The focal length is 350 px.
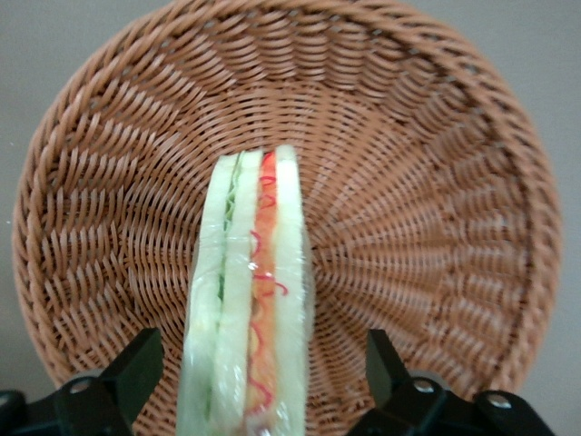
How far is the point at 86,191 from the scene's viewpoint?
0.207m

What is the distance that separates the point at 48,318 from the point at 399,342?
0.719ft

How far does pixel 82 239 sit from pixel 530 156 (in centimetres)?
25.6

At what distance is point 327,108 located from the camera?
0.717ft

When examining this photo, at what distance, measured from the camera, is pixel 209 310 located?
0.148 m

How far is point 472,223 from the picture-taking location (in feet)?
0.711

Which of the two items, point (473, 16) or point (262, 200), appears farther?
point (473, 16)

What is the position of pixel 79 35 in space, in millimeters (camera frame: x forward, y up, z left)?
(221, 118, 135)

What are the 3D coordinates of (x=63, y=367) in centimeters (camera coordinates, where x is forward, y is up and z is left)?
(20.2, -8.3, 13.3)

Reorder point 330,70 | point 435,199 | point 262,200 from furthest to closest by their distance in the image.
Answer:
1. point 435,199
2. point 330,70
3. point 262,200

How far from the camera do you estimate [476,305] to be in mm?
218

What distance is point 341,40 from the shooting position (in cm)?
18.4

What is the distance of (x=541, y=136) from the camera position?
23.3 centimetres

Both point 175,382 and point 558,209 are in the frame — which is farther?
point 175,382

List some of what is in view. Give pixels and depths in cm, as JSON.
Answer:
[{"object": "sandwich", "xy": [250, 300], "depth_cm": 14.8}]

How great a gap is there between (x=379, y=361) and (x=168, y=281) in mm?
161

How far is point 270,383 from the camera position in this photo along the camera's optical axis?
0.136 m

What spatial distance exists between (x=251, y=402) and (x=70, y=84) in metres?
0.174
